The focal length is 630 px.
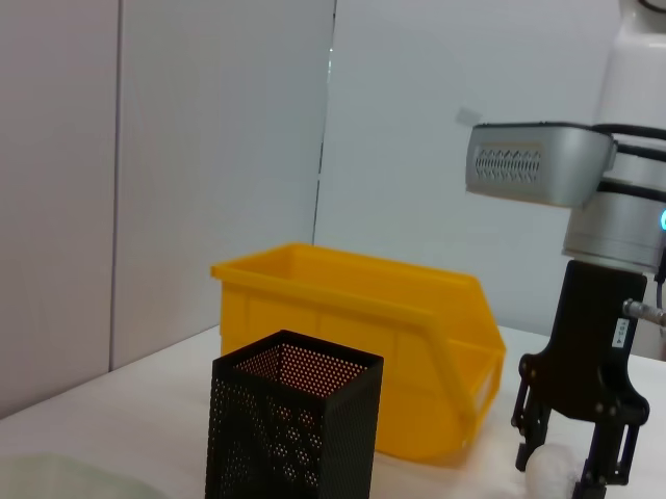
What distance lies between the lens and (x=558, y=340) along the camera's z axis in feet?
1.271

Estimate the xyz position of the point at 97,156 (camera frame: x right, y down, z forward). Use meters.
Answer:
(-0.185, -0.078, 0.517)

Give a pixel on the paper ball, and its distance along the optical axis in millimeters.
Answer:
[548,477], 417 millimeters

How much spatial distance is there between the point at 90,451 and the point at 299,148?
497mm

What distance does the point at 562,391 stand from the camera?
15.18 inches

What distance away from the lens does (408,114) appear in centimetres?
85.6

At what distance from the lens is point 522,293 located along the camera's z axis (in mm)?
845

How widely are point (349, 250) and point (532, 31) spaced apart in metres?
0.372

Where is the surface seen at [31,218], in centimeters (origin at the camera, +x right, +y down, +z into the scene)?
(-21.7, -2.5, 47.2)

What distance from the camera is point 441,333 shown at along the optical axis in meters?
0.440

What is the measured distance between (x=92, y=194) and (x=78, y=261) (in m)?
0.055

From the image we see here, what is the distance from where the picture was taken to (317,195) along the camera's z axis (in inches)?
36.35

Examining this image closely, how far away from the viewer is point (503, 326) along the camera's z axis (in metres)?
0.839

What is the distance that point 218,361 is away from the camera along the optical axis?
0.343 metres

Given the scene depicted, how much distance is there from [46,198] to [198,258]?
20.9 centimetres

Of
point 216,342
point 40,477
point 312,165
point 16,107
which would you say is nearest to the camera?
point 40,477

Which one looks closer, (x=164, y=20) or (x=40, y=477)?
(x=40, y=477)

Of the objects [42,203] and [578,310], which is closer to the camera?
[578,310]
